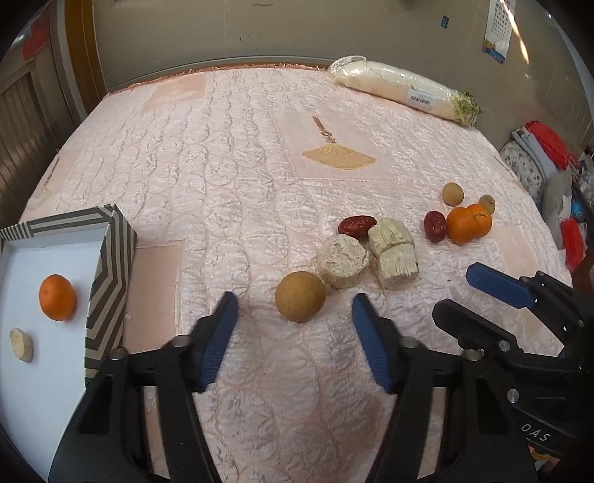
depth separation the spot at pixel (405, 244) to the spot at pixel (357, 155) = 8.8 cm.
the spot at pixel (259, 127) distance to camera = 22.9 cm.
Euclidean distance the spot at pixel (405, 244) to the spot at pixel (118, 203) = 22.7 cm.
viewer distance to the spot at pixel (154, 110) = 24.7 cm.
